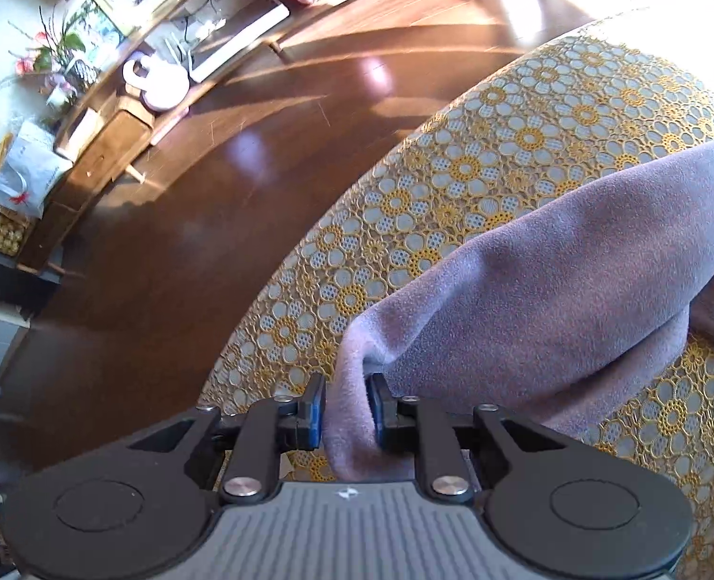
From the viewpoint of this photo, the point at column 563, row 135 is 0.18 m away.
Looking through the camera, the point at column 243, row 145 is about 1.06 m away.
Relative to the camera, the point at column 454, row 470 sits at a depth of 0.06 m.
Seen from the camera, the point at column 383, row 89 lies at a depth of 0.88 m.
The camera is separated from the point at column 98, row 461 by 0.05 m.
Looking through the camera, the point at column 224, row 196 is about 1.02 m away.
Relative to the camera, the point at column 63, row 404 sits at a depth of 1.21 m.
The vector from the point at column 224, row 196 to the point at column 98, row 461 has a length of 1.08 m.
